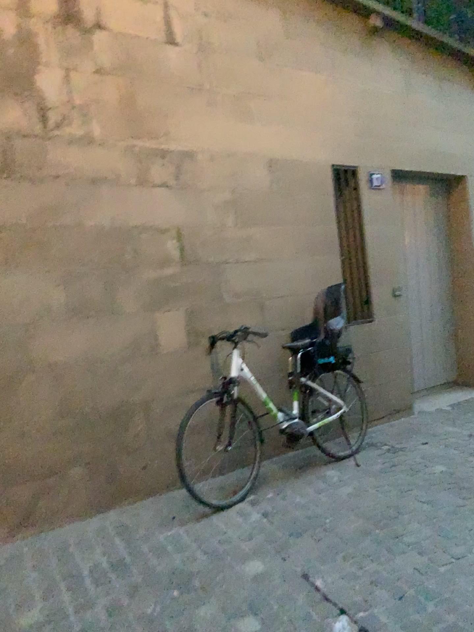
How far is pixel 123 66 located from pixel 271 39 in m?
1.50

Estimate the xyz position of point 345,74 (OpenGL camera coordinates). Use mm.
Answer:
(1017, 2179, -4832)

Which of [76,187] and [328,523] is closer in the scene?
[328,523]

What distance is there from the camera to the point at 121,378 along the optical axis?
337 centimetres

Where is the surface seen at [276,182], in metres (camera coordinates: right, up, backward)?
(0.33, 1.04, -4.27)

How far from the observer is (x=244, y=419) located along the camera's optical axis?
3.92m

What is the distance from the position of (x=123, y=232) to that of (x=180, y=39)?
154 centimetres

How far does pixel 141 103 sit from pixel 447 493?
3.21m

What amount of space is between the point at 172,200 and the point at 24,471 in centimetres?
199

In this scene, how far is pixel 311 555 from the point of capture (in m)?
2.60

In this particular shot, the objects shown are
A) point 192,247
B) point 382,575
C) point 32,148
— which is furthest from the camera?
point 192,247

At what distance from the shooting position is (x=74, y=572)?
257 centimetres

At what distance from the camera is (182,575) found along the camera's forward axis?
249cm

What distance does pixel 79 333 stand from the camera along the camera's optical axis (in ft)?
10.6

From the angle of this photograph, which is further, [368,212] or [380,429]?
[368,212]

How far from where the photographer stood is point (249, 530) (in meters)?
2.88

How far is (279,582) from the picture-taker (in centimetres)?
238

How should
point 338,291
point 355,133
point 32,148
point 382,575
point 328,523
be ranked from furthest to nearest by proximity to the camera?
point 355,133 → point 338,291 → point 32,148 → point 328,523 → point 382,575

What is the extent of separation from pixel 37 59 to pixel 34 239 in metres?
1.10

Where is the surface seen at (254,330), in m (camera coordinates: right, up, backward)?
(0.14, -0.17, -3.97)

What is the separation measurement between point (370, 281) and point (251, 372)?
1.63 m

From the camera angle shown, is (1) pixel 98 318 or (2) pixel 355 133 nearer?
(1) pixel 98 318

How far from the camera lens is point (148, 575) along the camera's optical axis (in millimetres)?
2504
